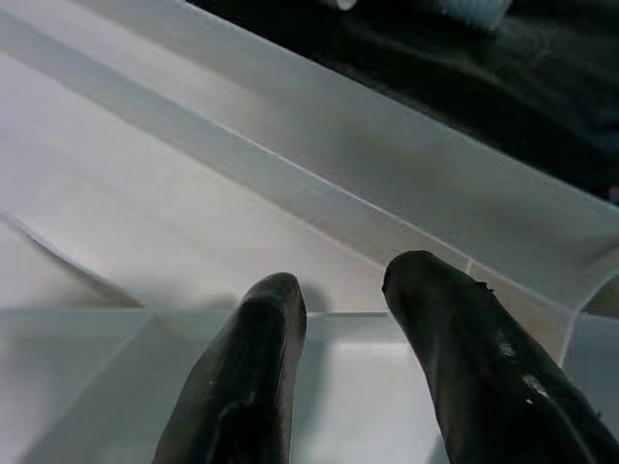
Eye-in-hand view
(1) I want to know how far the point at (130, 182) is from the camera. [m] Roughly is fine. Format: JSON
Solution: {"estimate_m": 0.17}
(2) Distance of the point at (189, 252) from the lens (m)? Roughly is fine. Format: JSON
Solution: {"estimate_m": 0.16}
(3) What distance is the point at (37, 70) from the camera at (m)? Roughly is fine. Format: JSON
Solution: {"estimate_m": 0.19}
(4) How much more remote from the camera is the point at (84, 283) than the point at (266, 391) (m)? Roughly is fine. Format: JSON
Solution: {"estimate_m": 0.08}
(5) Find out if the point at (121, 206) is farther than 0.28 m from the camera
Format: JSON
Solution: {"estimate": false}
(6) Distance, the point at (266, 391) to the point at (130, 182) (m)? Roughly is fine. Format: JSON
Solution: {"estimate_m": 0.14}
